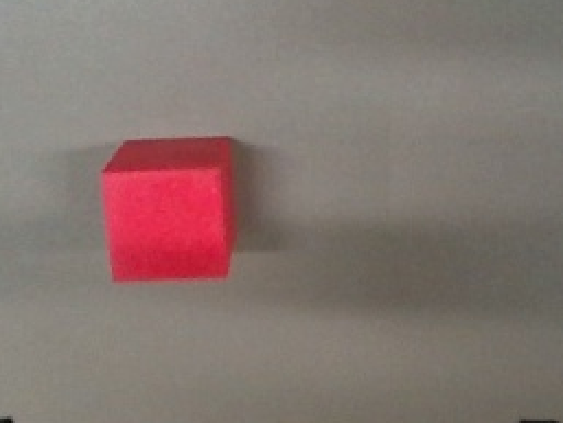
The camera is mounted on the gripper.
> Could you figure out which of the point at (x=182, y=303) and the red cube at pixel (x=167, y=211) is farther away? Tell me briefly.
The more distant is the point at (x=182, y=303).
> Depth to the point at (x=99, y=95), please. Report lengths in centimeters. Tell me briefly.
Approximately 25.4 centimetres.
> Distance of the point at (x=380, y=270) relative to the red cube at pixel (x=167, y=211)? Report lengths in centimeters. Tell me briefly.
They're about 7.9 centimetres apart.
> Which one is closer up, the point at (x=117, y=259) or the point at (x=380, y=270)? Tell me briefly.
Should be the point at (x=117, y=259).
> Less than 10 centimetres between the lens and the point at (x=270, y=147)? True or false?
False
> Give the depth of the point at (x=99, y=119) relative to the camera. Report lengths in centimeters. Tell me briefly.
I'd say 25.6 centimetres.
> How long would a straight line from the point at (x=117, y=259) to the point at (x=182, y=303) be? Report lengths in centimeters. Tell me briefly.
About 5.2 centimetres, straight-line.
> 50 centimetres — is the point at (x=196, y=327) closer than that to the camera? True or false?
True
